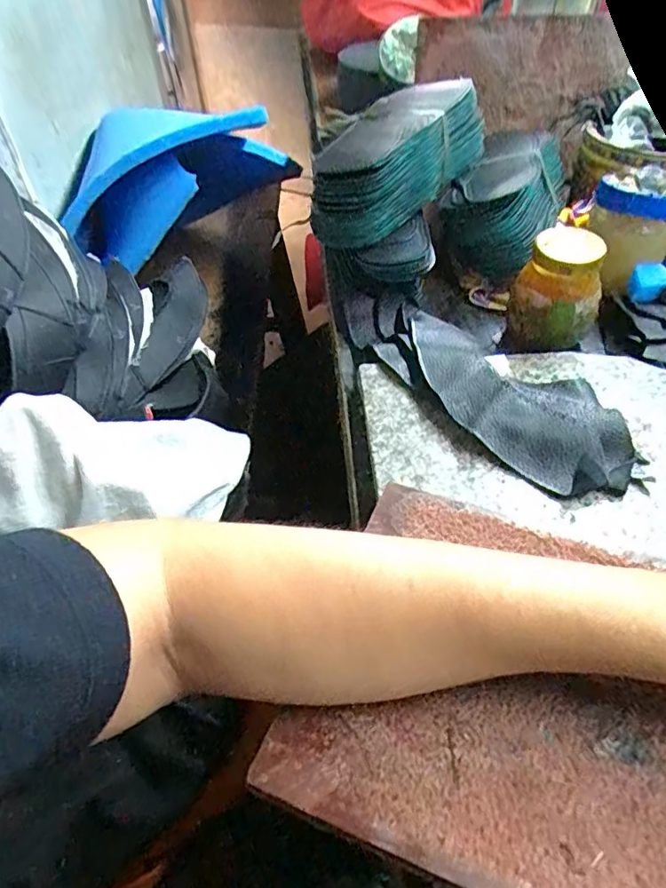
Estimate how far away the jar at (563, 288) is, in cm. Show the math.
Edges: (557, 223), (557, 351)
Physical span ~ 10.8 cm
Apparent span = 351 - 223 = 128 px
Focal length ~ 570 px
Depth = focal length * physical span / apparent span = 570 * 10.8 / 128 = 48.1 cm
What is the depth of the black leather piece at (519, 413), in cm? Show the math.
Edges: (421, 371), (635, 462)
Physical span ~ 17.4 cm
Apparent span = sqrt((635 - 421)**2 + (462 - 371)**2) = 233 px
Depth = focal length * physical span / apparent span = 570 * 17.4 / 233 = 42.6 cm
